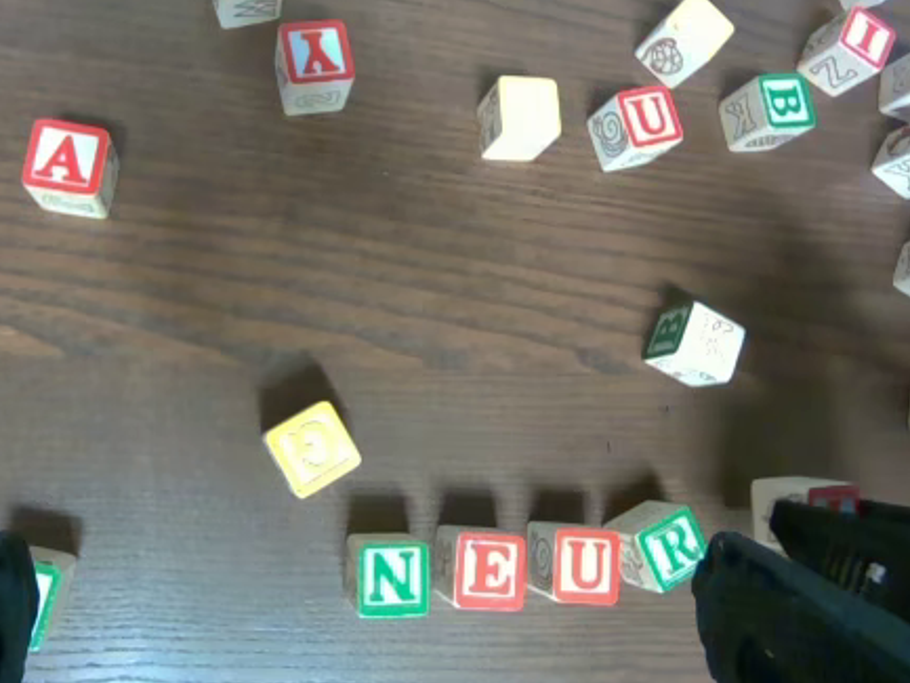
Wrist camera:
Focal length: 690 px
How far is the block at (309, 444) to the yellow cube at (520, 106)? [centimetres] About 18.4 cm
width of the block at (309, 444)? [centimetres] About 3.1 cm
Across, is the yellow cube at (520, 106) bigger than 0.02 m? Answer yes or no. Yes
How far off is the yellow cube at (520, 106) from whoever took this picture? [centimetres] About 32.0 cm
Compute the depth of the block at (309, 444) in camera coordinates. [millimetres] About 279 mm
